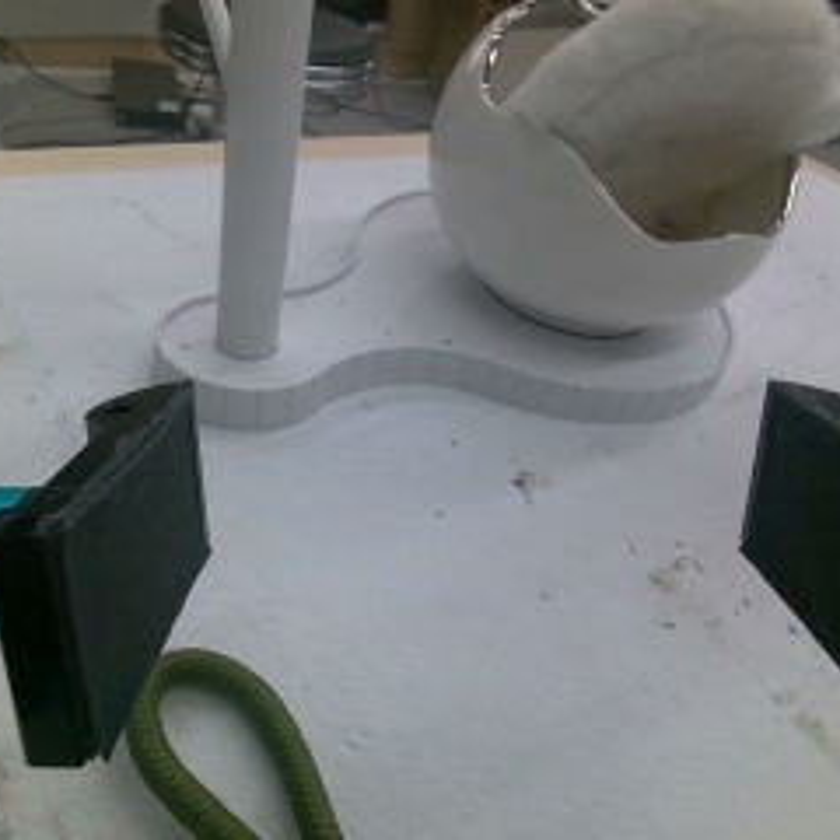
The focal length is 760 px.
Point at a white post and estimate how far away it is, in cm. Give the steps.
Location: (246, 138)
Opposite edges: (225, 175), (291, 182)
Size in pixels = √((291 - 225)² + (182 - 175)²) = 66 px
Actual size ≈ 1.8 cm
Distance = focal length × actual size / size in pixels = 760 × 1.8 / 66 = 20.7 cm
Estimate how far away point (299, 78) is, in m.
0.199
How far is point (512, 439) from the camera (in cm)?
25.8
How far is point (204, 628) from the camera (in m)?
0.177
